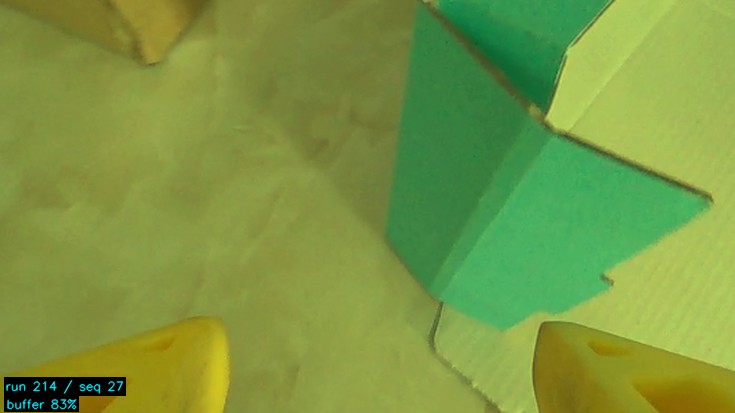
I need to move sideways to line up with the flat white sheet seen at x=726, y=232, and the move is 5.4in right.
